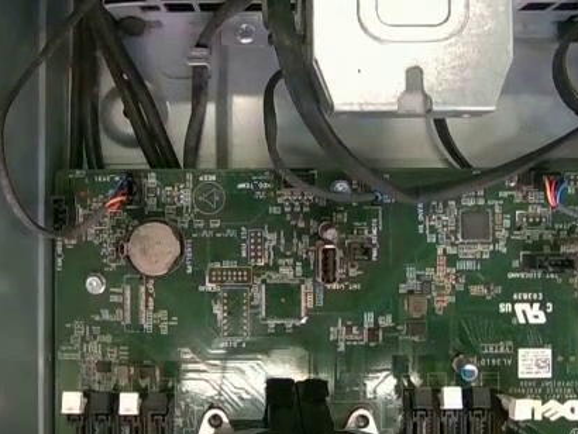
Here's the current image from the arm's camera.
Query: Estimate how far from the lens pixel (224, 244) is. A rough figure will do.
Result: Roughly 0.21m.
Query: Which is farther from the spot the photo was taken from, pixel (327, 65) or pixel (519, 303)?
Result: Pixel (519, 303).
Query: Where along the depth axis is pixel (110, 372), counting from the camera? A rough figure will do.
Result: Roughly 0.21m.
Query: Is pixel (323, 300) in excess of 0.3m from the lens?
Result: No.
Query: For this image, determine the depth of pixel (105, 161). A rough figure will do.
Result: Roughly 0.23m.
